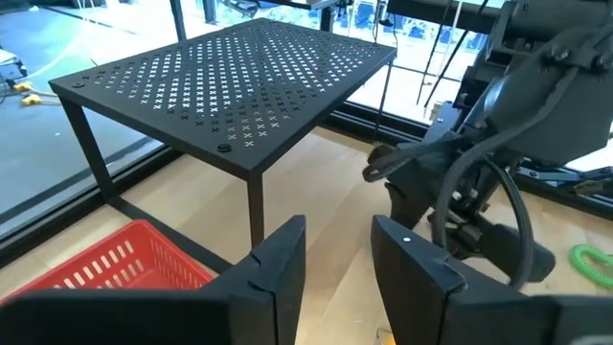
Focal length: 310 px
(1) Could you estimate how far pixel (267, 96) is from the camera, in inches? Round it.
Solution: The depth is 11 in.
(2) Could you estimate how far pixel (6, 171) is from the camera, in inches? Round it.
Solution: Depth: 63 in.
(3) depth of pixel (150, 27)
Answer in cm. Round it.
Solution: I'd say 344 cm.
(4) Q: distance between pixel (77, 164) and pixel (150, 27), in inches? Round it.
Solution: approx 96 in
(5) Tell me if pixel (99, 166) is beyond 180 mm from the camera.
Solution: Yes
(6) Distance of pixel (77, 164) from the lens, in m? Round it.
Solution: About 1.67 m.
